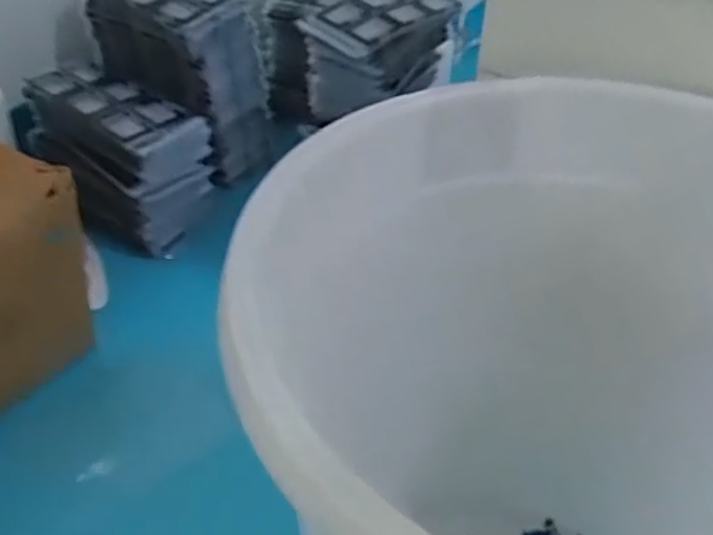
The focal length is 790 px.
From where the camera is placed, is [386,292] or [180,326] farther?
[180,326]

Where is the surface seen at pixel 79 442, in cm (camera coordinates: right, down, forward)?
(-39.1, 24.7, 110.6)

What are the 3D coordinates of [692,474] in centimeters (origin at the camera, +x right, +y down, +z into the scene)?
(38.9, 24.0, 93.6)

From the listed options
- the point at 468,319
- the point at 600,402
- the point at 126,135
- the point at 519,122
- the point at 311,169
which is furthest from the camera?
the point at 126,135

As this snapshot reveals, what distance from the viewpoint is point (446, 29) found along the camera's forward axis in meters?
1.586

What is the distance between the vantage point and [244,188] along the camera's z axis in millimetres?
1617

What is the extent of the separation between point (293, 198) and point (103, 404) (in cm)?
67.6

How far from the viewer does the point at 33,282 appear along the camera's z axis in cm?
104.0

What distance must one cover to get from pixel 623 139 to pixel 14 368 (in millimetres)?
841

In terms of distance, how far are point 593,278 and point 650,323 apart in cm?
9.1

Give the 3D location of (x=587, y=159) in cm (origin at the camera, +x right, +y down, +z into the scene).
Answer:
(21.8, -10.2, 75.7)

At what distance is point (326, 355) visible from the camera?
74.0cm

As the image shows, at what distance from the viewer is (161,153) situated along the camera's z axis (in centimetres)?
129.0

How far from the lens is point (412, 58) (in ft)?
4.919

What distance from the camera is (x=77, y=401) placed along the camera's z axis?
1142 mm

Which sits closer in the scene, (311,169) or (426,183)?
(311,169)

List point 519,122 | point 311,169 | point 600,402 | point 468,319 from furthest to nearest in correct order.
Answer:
point 600,402 → point 468,319 → point 519,122 → point 311,169

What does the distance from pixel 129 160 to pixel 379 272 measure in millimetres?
689

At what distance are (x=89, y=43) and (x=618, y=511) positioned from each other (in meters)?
1.287

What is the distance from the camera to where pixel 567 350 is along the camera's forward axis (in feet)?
2.834

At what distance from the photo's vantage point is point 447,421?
0.882 m

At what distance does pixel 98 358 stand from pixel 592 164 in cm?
79.1
